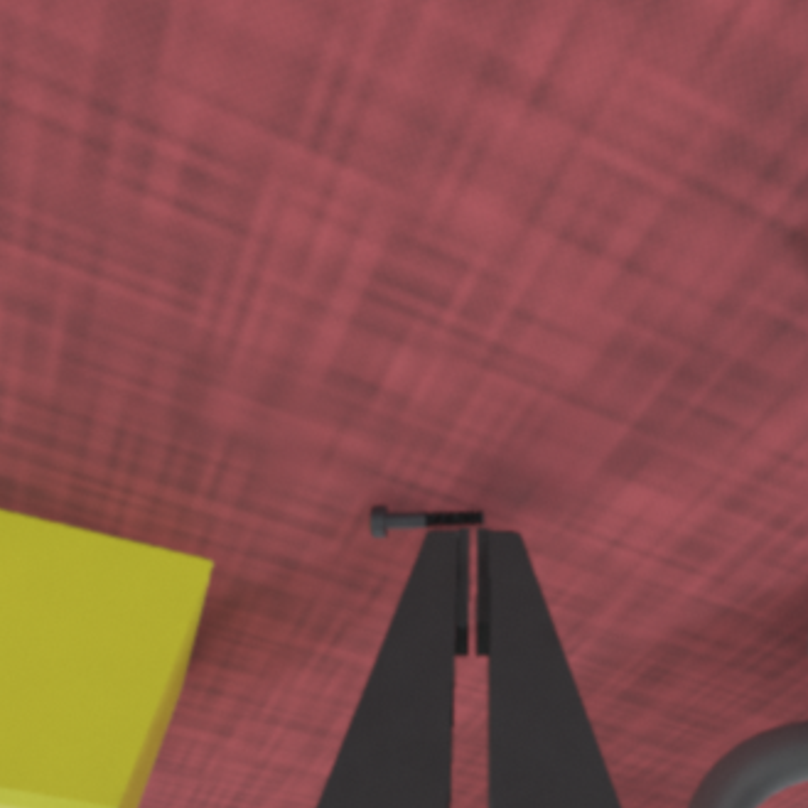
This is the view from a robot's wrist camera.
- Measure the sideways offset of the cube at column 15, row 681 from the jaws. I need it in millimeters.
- 68 mm left
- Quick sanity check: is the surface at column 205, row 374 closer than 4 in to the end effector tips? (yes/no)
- Yes
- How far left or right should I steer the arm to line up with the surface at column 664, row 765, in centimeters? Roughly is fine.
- 5 cm right
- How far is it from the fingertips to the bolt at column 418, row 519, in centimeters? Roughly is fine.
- 1 cm
